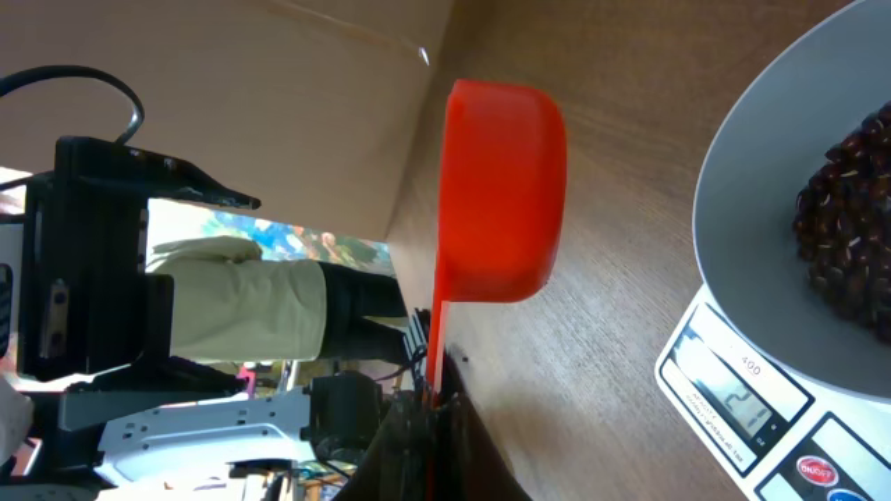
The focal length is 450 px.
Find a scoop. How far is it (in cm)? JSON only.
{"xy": [503, 195], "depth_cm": 10.2}
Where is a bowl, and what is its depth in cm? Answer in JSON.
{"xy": [753, 209], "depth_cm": 18.1}
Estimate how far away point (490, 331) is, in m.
0.498
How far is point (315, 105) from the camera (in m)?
0.855
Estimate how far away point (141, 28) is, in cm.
74.6
